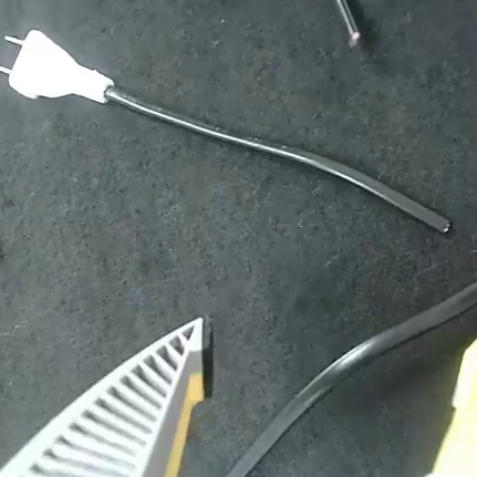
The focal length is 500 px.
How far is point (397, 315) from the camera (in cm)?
14.8
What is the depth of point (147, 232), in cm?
17.8
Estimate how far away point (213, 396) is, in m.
0.161
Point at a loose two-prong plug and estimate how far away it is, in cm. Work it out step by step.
Location: (47, 72)
Endpoints: (37, 97), (67, 53)
Apparent size = √((67 - 37)² + (97 - 53)²) = 53 px
Actual size ≈ 2.0 cm
Distance from the camera = focal length × actual size / apparent size = 500 × 2.0 / 53 = 18.9 cm
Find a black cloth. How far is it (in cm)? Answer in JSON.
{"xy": [168, 238], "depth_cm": 17.5}
